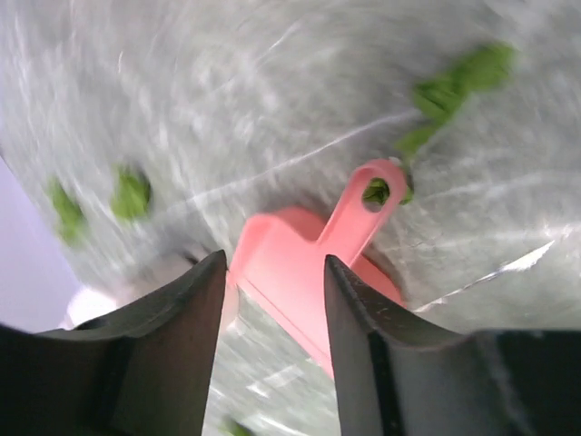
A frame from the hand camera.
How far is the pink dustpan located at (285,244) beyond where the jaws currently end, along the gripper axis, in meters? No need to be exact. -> 0.06
